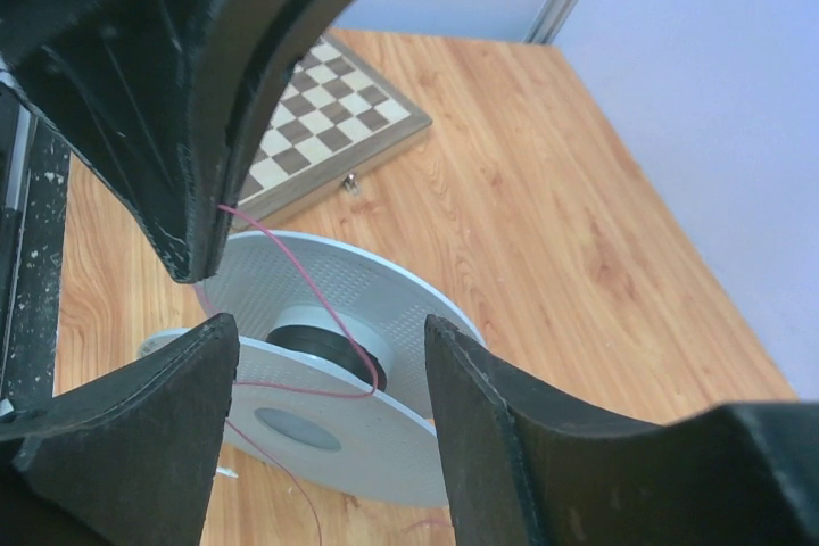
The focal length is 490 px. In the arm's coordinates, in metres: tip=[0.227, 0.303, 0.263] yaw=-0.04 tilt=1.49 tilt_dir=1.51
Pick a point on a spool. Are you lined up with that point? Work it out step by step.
Spool: at (356, 444)
Where the gripper would land if lowered straight down: (257, 489)
Error right in the image ~ 0.040 m
Error up in the image ~ 0.001 m
Image right, in the arm's axes = (cos(yaw), sin(yaw)) = (cos(-0.04), sin(-0.04)) = (0.999, -0.040)
Image up, in the arm's axes = (-sin(yaw), cos(yaw)) = (0.040, 0.999)
Move = error right * image right + error up * image up = 0.040 * (0.999, -0.040) + 0.001 * (0.040, 0.999) = (0.040, -0.001) m
Goal = tip + move = (0.227, 0.303) + (0.040, -0.001) = (0.267, 0.302) m
Distance to move = sqrt(0.040**2 + (-0.001)**2) = 0.040 m
Lined up (within 0.02 m)? 0.040 >= 0.02, so no
